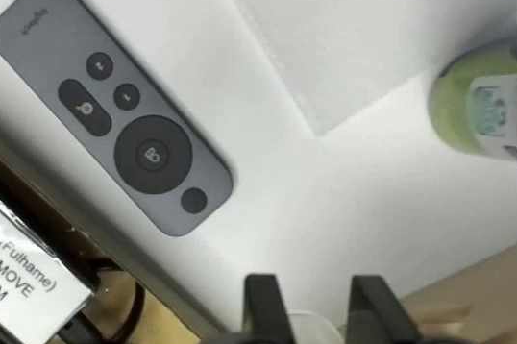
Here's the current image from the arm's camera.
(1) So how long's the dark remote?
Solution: 13.8 centimetres.
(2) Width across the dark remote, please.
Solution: 4.6 centimetres.
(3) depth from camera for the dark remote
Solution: 34.3 centimetres.
